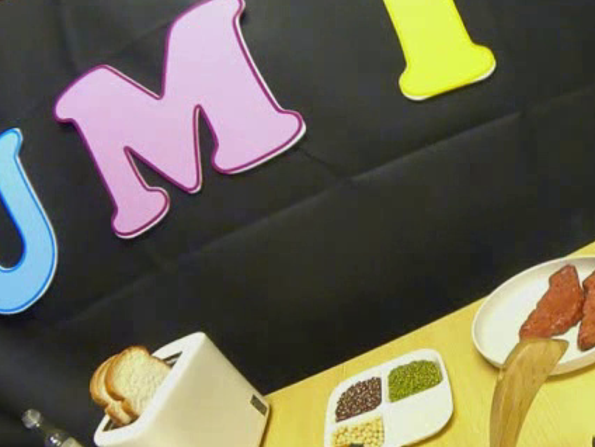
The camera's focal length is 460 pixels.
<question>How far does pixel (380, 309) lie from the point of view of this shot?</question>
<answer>71.9 centimetres</answer>
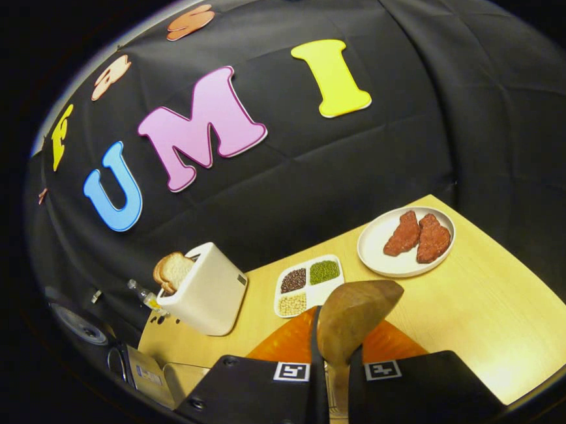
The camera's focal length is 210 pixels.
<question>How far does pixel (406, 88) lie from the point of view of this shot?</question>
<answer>47.0 centimetres</answer>
